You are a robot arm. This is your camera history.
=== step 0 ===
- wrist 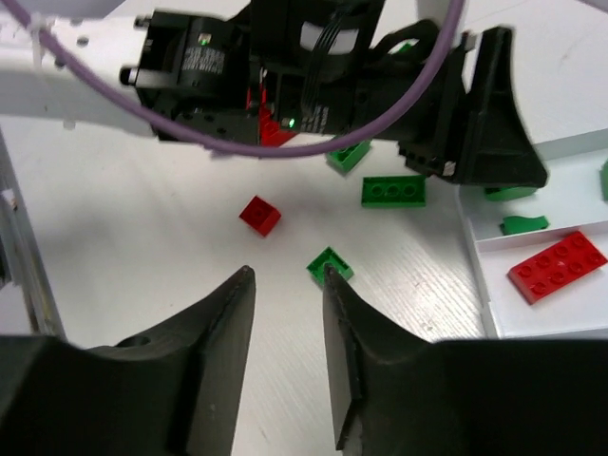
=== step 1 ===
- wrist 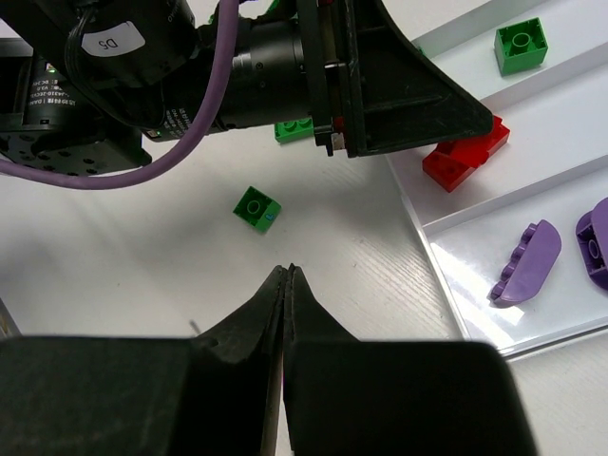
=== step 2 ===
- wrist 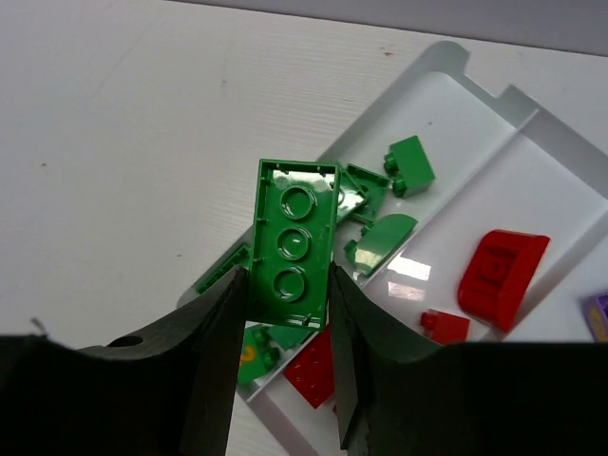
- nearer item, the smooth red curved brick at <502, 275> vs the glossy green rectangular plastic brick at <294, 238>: The glossy green rectangular plastic brick
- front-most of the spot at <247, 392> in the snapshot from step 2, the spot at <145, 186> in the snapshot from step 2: The spot at <247, 392> in the snapshot from step 2
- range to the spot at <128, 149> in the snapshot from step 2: 31.1 cm
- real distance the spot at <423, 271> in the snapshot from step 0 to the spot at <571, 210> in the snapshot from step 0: 14.0 cm
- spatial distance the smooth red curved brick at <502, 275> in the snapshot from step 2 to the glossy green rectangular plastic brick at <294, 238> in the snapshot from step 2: 15.0 cm
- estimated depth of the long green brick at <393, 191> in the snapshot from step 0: 38.1 cm
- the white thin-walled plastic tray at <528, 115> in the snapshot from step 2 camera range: 24.2 cm
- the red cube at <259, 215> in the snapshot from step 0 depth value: 40.9 cm
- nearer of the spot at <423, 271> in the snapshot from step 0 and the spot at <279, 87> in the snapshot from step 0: The spot at <279, 87> in the snapshot from step 0
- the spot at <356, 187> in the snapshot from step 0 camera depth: 40.3 cm
